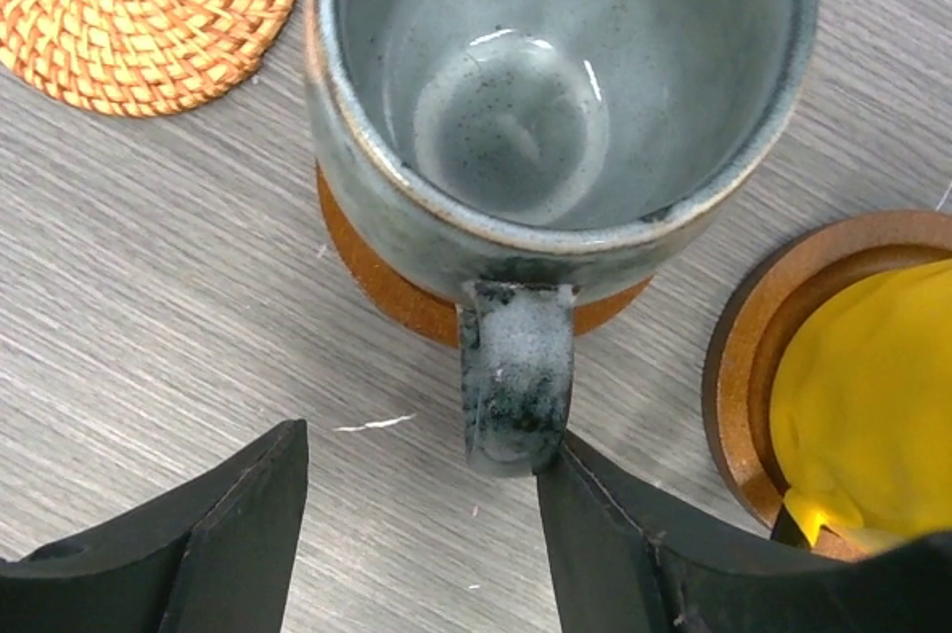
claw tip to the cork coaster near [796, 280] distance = 12.3cm.
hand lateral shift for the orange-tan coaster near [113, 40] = Left by 9.1cm.
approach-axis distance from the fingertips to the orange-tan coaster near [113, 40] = 10.9cm.
